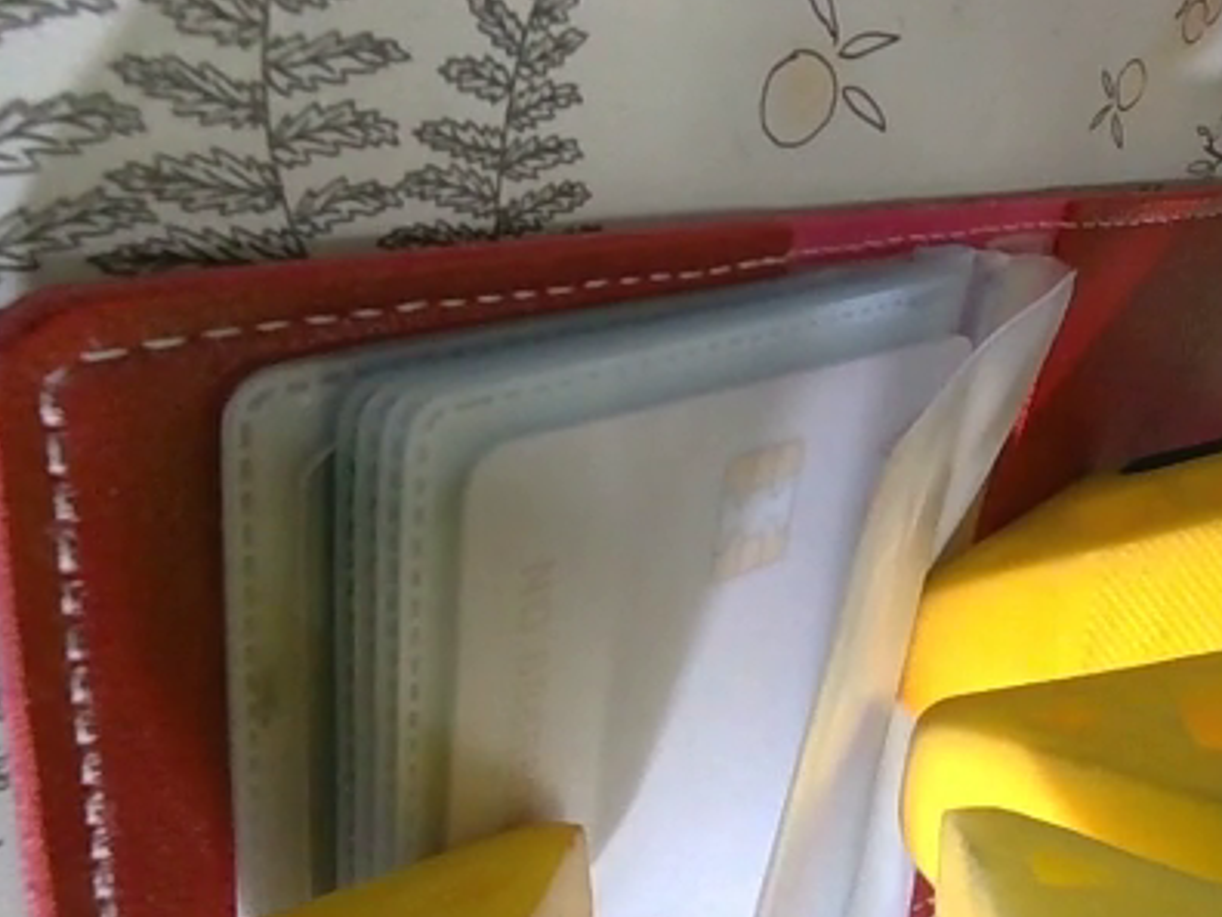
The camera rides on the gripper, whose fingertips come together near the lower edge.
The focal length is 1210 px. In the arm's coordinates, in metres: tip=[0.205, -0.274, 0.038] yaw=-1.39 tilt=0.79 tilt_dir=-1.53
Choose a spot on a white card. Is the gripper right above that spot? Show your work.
White card: at (674, 680)
Where the gripper would land: (662, 791)
Gap right in the picture ≈ 0.002 m
Gap up in the picture ≈ 0.011 m
Picture right, in the arm's axes = (cos(yaw), sin(yaw)) = (cos(-1.39), sin(-1.39)) = (0.180, -0.984)
Picture up, in the arm's axes = (-sin(yaw), cos(yaw)) = (0.984, 0.180)
Move = gap right × picture right + gap up × picture up = 0.002 × (0.180, -0.984) + 0.011 × (0.984, 0.180) = (0.011, 0.000) m
Target = tip + move = (0.205, -0.274) + (0.011, 0.000) = (0.216, -0.274) m
Distance to move = √(0.011² + 0.000²) = 0.011 m
Lined up (within 0.02 m)? 0.011 < 0.02, so yes
